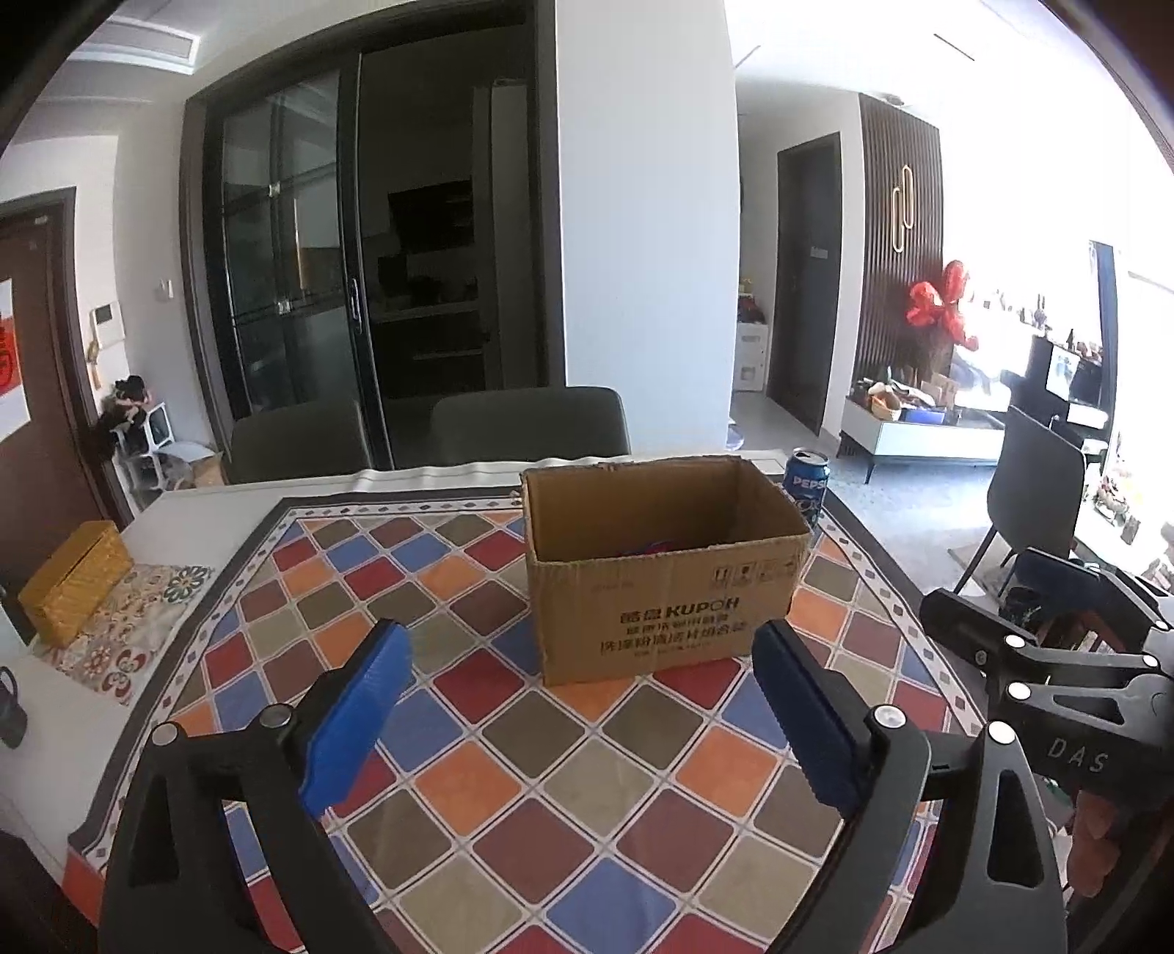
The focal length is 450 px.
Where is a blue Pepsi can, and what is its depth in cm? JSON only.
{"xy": [805, 478], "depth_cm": 54.0}
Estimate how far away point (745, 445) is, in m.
2.649
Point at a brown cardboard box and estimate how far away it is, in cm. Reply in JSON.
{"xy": [613, 614], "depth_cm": 34.5}
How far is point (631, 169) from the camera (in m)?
1.143
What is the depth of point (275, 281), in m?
1.322
